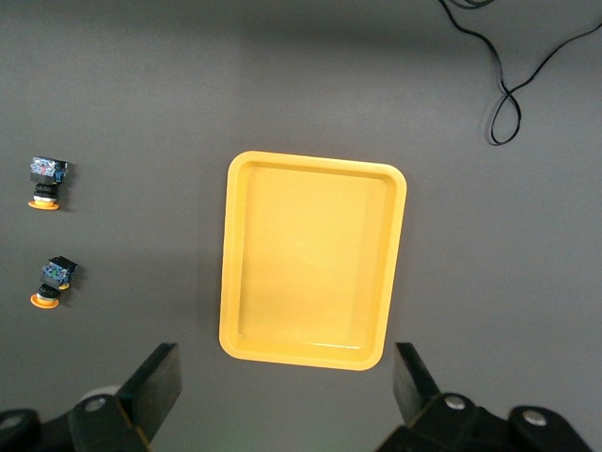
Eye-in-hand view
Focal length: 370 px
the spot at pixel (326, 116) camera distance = 21.4 in
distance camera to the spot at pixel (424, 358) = 24.1 in
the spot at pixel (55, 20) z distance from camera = 20.9 in
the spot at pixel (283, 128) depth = 21.6 in
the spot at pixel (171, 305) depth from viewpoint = 23.9 in
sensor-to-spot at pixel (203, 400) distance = 25.1 in
